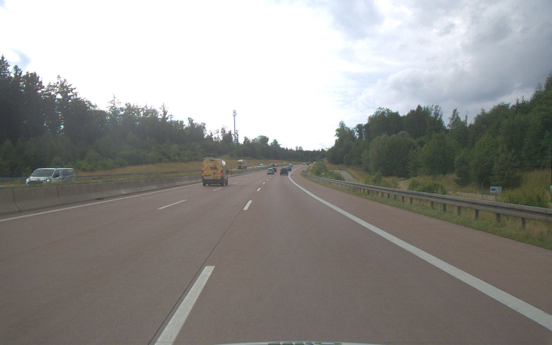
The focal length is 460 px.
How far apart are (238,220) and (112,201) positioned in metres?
11.3

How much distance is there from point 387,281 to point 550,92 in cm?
6370

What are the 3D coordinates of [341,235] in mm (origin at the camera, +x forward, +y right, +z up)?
(11415, 1509, -1537)

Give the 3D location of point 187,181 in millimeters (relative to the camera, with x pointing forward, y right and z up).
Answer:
(50872, -10168, -1205)

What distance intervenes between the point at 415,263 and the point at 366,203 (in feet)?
50.5

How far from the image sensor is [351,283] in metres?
6.50

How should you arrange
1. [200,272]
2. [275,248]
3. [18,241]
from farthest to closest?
[18,241] > [275,248] > [200,272]

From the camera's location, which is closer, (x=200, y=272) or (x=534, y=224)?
(x=200, y=272)

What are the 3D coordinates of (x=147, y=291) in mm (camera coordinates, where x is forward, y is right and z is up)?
(5968, -1710, -1494)

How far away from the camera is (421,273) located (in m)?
7.21

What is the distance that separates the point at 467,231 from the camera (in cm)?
1225

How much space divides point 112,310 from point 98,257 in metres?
3.38

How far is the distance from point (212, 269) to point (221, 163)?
122 ft

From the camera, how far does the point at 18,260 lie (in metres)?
7.94

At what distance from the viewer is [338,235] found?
449 inches

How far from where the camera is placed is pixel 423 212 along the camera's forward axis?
17.6 metres

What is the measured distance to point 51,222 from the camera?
13.6 m

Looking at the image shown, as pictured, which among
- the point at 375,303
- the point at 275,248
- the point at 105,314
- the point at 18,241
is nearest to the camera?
the point at 105,314

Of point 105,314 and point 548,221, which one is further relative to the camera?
point 548,221

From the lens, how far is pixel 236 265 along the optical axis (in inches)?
301

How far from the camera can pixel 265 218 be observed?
50.5 ft

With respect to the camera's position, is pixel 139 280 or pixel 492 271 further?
pixel 492 271

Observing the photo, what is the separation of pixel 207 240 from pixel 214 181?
32645 millimetres
